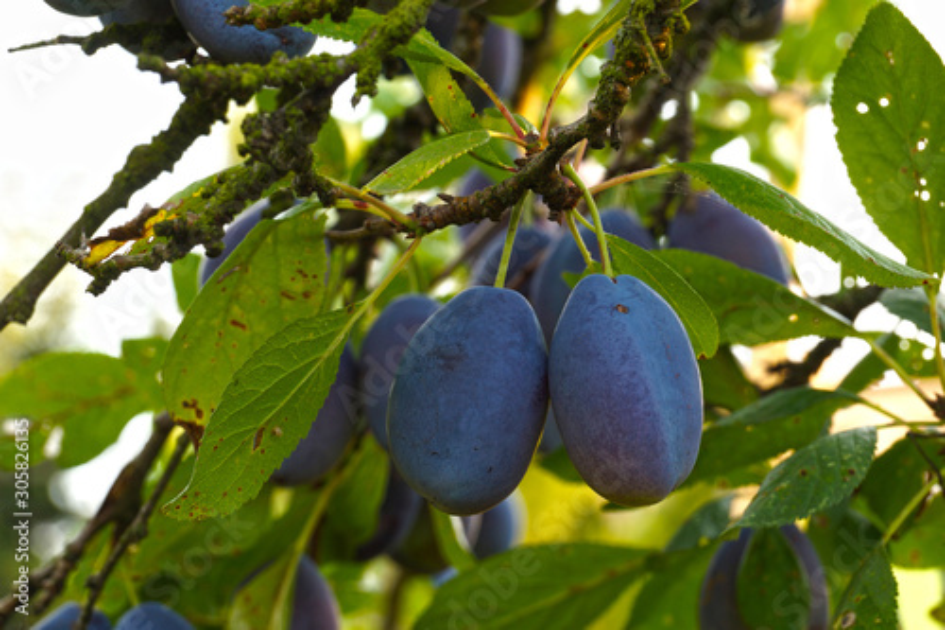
- Estimate depth: the green leaf at pixel [802, 224].
(A) 1778 mm
(B) 537 mm
(C) 295 mm
(D) 977 mm
- C
- Looking at this photo, is the blue plum at pixel [626, 390] farther from the camera than the twig at pixel [131, 532]?
(A) Yes
(B) No
- B
- nearer the camera? the surface at [354, 479] or the fruit stem at pixel [594, 216]
(A) the surface at [354, 479]
(B) the fruit stem at pixel [594, 216]
- B
- distance from the twig at pixel [131, 532] to the green leaf at pixel [802, 224]?
(A) 193 mm
(B) 587 mm
(C) 279 mm
(D) 405 mm
- A
- Which has more distance from the camera: the surface at [645, 485] or the surface at [751, 296]?
(A) the surface at [645, 485]
(B) the surface at [751, 296]
- B
- Compute the depth of the surface at [259, 430] in camera coordinates.
(A) 554 mm
(B) 306 mm
- B
- Please estimate how far the surface at [645, 485] lies from the blue plum at pixel [626, 390]. In mm, please.
- 19 mm.
- Can you measure the fruit stem at pixel [594, 216] to the surface at [354, 479]?
(A) 170 mm
(B) 306 mm
- A
